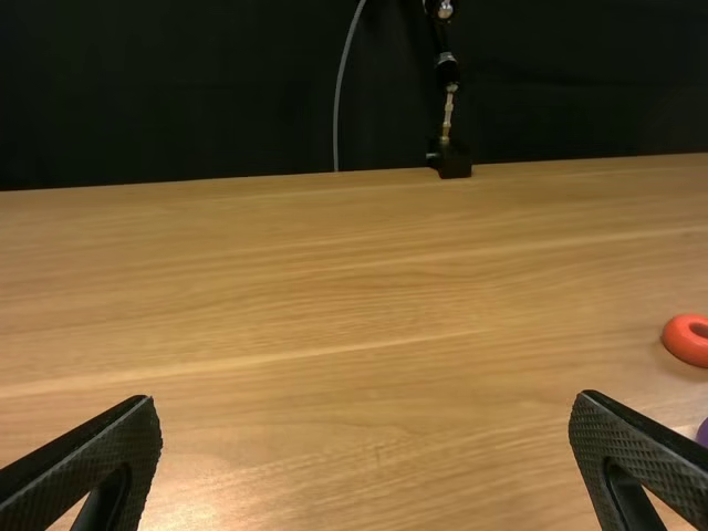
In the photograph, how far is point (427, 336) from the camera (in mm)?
328

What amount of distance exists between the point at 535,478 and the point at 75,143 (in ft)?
2.19

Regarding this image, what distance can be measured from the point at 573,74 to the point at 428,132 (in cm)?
26.4

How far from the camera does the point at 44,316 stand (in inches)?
13.23

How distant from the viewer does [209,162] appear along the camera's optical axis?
64.4 cm

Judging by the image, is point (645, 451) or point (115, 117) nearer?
point (645, 451)

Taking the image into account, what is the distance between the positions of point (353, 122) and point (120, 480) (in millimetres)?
641

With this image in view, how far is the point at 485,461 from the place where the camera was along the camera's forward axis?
0.793 feet

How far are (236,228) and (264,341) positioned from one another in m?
0.18

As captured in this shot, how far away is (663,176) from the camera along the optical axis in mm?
632

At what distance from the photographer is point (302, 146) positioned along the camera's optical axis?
0.66 metres

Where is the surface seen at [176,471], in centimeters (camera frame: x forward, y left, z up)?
(23.3, 9.8, -11.3)

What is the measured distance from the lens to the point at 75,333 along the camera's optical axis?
32.1cm

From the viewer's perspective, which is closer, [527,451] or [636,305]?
[527,451]

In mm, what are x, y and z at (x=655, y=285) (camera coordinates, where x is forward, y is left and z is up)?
(393, -273, -21)

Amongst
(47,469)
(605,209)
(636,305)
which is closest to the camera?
(47,469)

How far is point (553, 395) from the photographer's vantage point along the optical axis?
0.28m

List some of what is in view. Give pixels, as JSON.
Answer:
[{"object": "orange ring", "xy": [688, 340]}]
